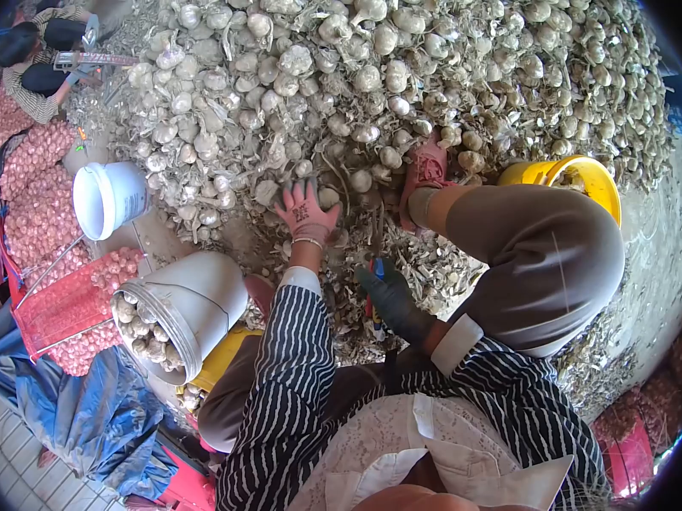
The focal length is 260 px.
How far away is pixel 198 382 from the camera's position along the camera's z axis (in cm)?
57.2

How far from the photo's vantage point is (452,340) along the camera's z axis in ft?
1.087

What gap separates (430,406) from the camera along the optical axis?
9.79 inches

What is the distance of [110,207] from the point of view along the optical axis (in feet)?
1.795

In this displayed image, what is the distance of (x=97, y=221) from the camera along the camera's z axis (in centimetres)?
54.3

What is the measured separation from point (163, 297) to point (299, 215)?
362mm

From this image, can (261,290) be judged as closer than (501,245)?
No

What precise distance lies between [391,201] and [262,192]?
0.299 meters

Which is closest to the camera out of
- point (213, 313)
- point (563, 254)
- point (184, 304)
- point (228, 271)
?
point (563, 254)

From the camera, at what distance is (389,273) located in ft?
1.376

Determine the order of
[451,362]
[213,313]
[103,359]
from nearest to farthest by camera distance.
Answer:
[451,362] → [213,313] → [103,359]

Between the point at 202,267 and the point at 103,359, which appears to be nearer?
the point at 202,267

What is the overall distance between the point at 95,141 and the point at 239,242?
0.992 metres

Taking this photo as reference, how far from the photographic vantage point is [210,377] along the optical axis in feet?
1.987

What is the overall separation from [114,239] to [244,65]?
3.546 feet

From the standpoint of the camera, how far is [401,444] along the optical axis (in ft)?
0.636

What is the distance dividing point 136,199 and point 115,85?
2.018ft

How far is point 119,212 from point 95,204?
0.097m

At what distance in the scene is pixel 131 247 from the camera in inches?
33.71

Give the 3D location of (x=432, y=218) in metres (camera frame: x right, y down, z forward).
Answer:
(0.170, -0.067, 0.459)

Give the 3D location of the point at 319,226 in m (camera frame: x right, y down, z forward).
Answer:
(-0.042, -0.059, 0.525)

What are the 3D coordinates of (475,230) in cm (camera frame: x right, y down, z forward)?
(19.2, -3.5, 33.8)

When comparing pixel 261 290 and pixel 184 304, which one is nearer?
pixel 184 304
